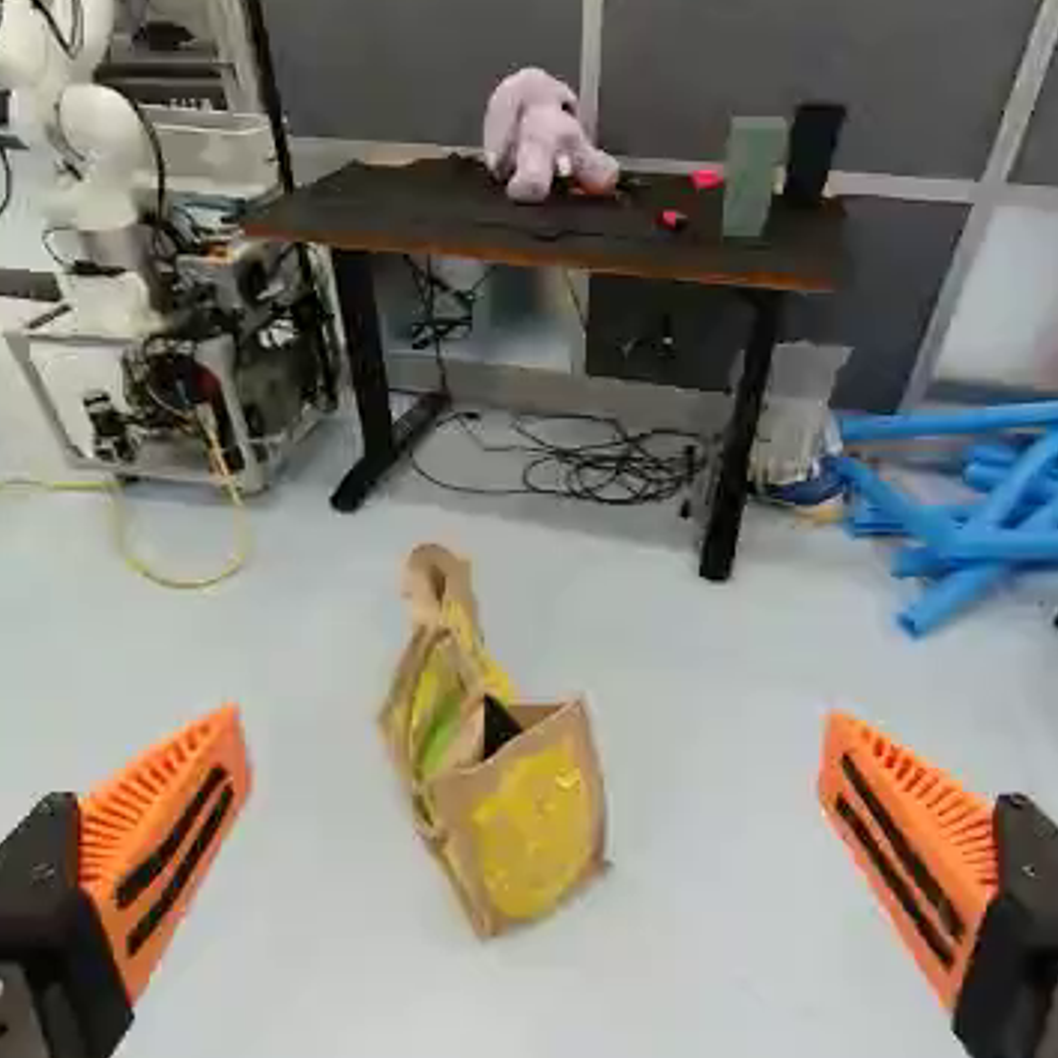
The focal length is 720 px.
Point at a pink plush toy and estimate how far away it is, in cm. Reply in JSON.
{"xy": [539, 130], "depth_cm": 139.2}
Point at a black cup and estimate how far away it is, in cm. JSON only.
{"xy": [814, 153], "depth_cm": 130.6}
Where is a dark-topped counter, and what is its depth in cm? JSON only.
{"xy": [363, 207], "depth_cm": 138.6}
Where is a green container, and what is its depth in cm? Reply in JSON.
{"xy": [754, 171], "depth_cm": 117.0}
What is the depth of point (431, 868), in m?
1.052
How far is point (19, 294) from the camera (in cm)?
281.4
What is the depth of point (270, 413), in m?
1.732
